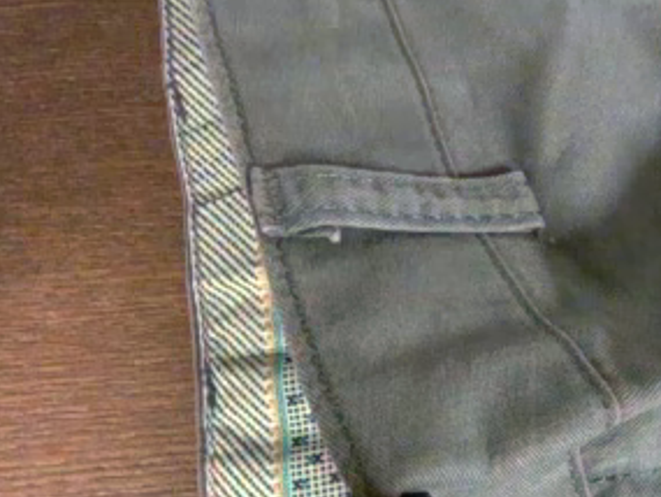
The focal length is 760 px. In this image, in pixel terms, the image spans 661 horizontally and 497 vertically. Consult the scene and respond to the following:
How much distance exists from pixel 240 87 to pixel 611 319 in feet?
0.36

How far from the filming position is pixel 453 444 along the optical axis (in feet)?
0.57

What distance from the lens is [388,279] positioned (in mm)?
187

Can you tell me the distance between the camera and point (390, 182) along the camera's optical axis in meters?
0.19

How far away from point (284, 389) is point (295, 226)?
4.0 cm

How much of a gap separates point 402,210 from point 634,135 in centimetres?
6.5

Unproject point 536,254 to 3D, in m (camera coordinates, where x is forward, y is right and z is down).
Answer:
(0.191, 0.053, 0.002)

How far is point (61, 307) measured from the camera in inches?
7.83

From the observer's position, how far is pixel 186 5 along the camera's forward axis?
201mm

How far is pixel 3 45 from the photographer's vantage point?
0.682ft

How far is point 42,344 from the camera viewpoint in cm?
19.8

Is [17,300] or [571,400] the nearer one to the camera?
[571,400]

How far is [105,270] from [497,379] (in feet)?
0.34

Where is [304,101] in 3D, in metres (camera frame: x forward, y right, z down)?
(0.195, -0.006, -0.038)

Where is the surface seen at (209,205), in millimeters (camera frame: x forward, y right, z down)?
(196, -30, -11)

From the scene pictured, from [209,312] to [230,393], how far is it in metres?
0.02

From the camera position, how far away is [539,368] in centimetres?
17.8

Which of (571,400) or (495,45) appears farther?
(495,45)

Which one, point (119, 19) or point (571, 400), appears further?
point (119, 19)

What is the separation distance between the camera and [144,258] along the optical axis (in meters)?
0.20

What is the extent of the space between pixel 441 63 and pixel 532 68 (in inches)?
0.95
